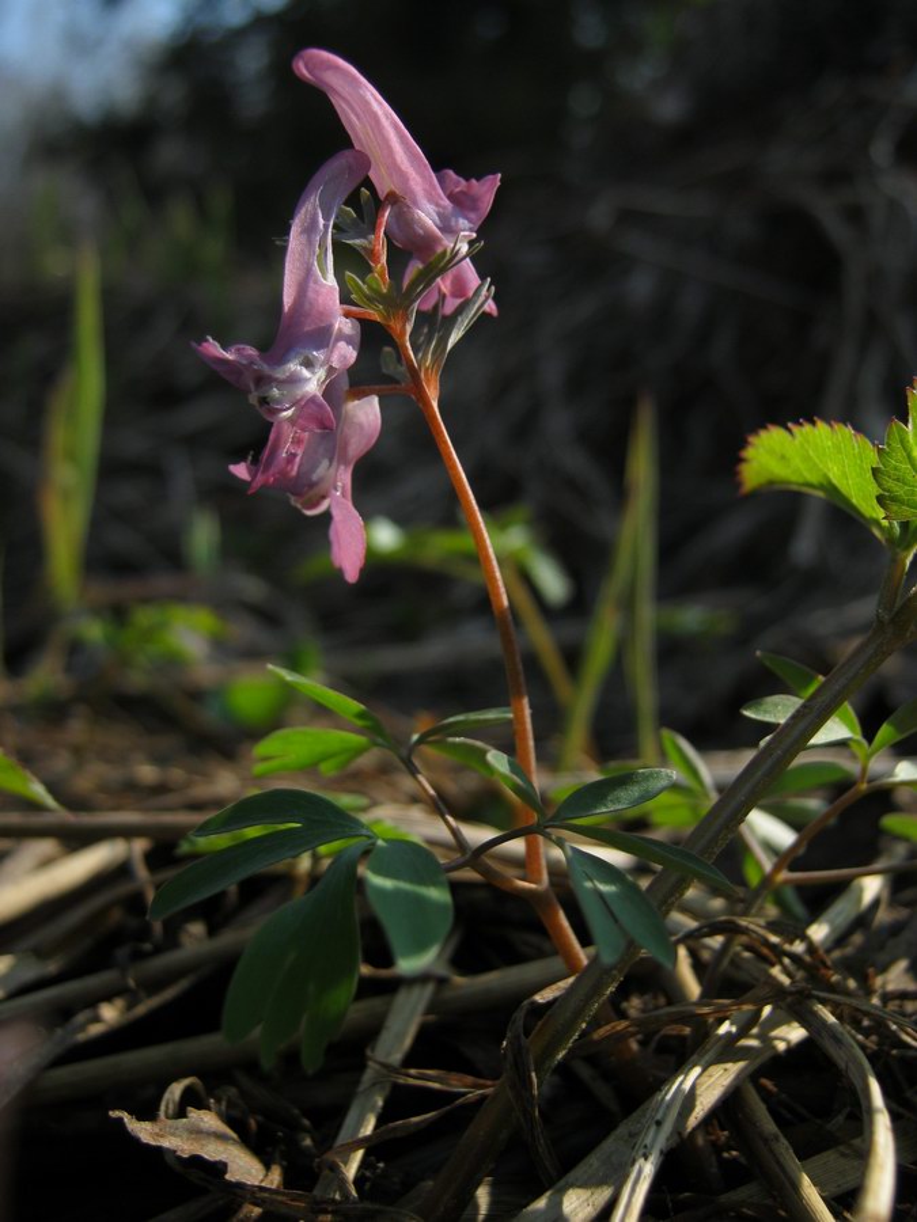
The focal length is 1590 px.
Depth of the lobed leaf near 818,467 from the viewer? Tell me briefly.

Maybe 132 millimeters.

Find the depth of the green leaf near 311,970. Answer in a sentence.

I'd estimate 113 millimeters.

Would the spot at 152,976 be farther from the viewpoint than the flower cluster? Reply YES or NO.

YES

Which sits in front relative to the camera, the spot at 879,934 or the spot at 329,451? Answer in a sentence.

The spot at 329,451 is nearer the lens.

How far is the lobed leaf near 818,467 away from the spot at 375,303? Answer in a sentence.

It's about 39 millimeters.

what depth is the spot at 375,303 at
Tell me briefly.

123 millimeters or so.

